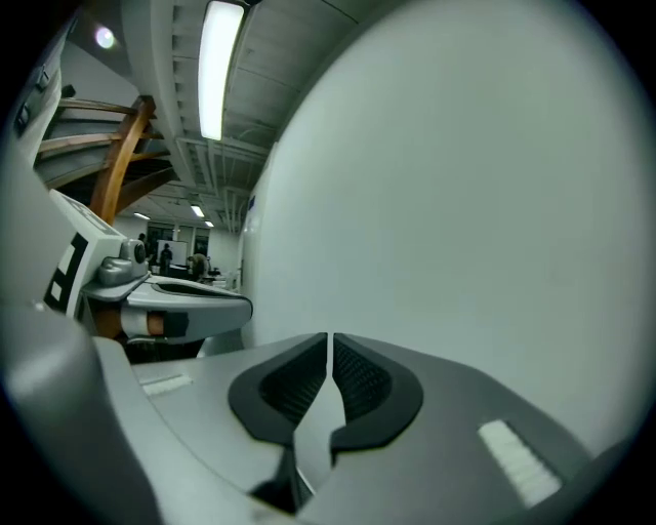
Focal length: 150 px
The spot at pixel [204, 304] lies at roughly 8.0 cm from the camera.
The spot at pixel [224, 323] lies at roughly 9.5 cm from the camera.
The spot at pixel [204, 301] lies at roughly 8.1 cm from the camera.
The spot at pixel [232, 326] lies at roughly 10.1 cm from the camera.
The spot at pixel [213, 160] lies at roughly 131.8 cm from the camera.
The spot at pixel [192, 314] lies at roughly 7.3 cm from the camera.
